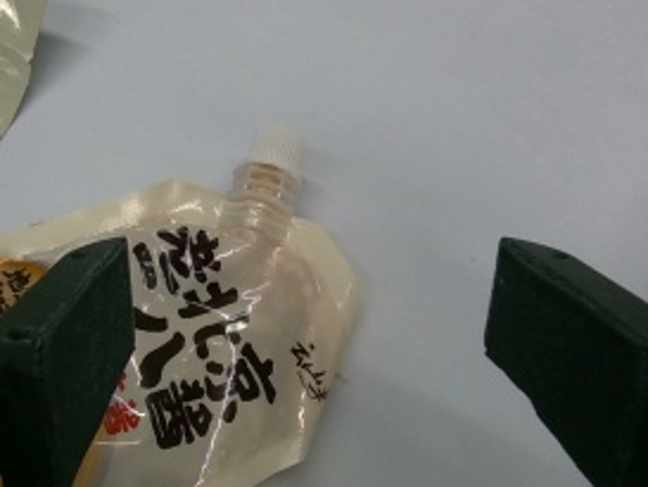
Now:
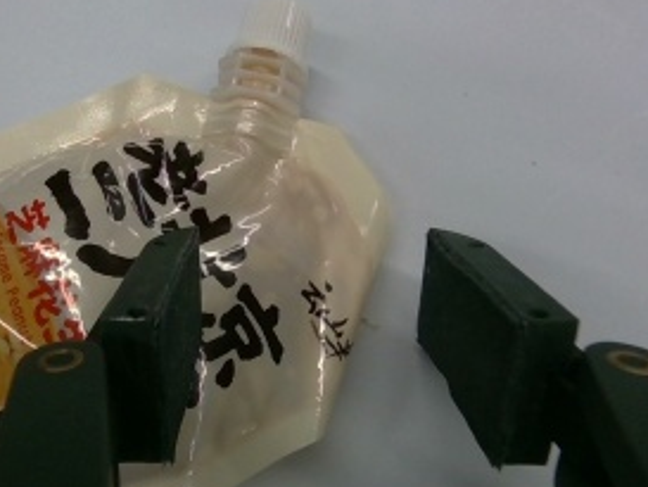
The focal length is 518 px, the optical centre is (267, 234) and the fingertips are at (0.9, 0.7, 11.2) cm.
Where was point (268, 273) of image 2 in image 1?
[265, 334]
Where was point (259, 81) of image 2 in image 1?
[264, 188]
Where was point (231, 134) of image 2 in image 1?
[241, 226]
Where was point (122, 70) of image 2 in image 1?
[157, 172]
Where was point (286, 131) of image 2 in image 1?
[282, 226]
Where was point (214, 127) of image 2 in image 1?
[228, 220]
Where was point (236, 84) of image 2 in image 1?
[246, 189]
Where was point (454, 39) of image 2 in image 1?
[416, 160]
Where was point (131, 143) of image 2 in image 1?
[163, 229]
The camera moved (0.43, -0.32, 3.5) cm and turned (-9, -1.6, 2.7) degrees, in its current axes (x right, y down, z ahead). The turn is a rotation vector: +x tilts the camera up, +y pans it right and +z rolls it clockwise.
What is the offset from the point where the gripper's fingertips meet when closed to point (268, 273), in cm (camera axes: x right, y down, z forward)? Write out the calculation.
Match in image 1: (265, 334)
Lens distortion: small
Corrected for the turn = (265, 334) rotated by (9, 1.6, -2.7) degrees = (282, 251)
Parallax in y = 251 - 273 = -22 px
Pixels from centre = 251 - 234 = 17 px
Depth = (focal length * move down - pixels from centre * move ahead) / parallax = (518 * (-0.32) - 17 * 3.5) / (-22) = (-165.76 - 59.5) / (-22) = -225.26 / (-22) = 10.2 cm
Right of the camera = (x - centre x) * depth / focal length = (268 - 267) * 10.2 / 518 = 0.0 cm
Down from the camera = (y - centre y) * depth / focal length = (273 - 234) * 10.2 / 518 = 0.8 cm
From the fingertips = (right, down, depth) - fingertips = (0.0, 0.8, 10.2) - (0.9, 0.7, 11.2) = (-0.9, 0.1, -1.0) cm
Between the fingers? yes
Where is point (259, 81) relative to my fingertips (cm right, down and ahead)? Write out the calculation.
Match in image 1: (264, 188)
Lens distortion: small
Corrected for the turn = (264, 188) rotated by (9, 1.6, -2.7) degrees = (274, 104)
Parallax in y = 104 - 81 = 23 px
Pixels from centre = 104 - 234 = -130 px
Depth = (focal length * move down - pixels from centre * move ahead) / parallax = (518 * (-0.32) - (-130) * 3.5) / 23 = (-165.76 - (-455)) / 23 = 289.24 / 23 = 12.6 cm
Right of the camera = (x - centre x) * depth / focal length = (259 - 267) * 12.6 / 518 = -0.2 cm
Down from the camera = (y - centre y) * depth / focal length = (81 - 234) * 12.6 / 518 = -3.7 cm
From the fingertips = (right, down, depth) - fingertips = (-0.2, -3.7, 12.6) - (0.9, 0.7, 11.2) = (-1.1, -4.4, 1.4) cm
Between the fingers? no
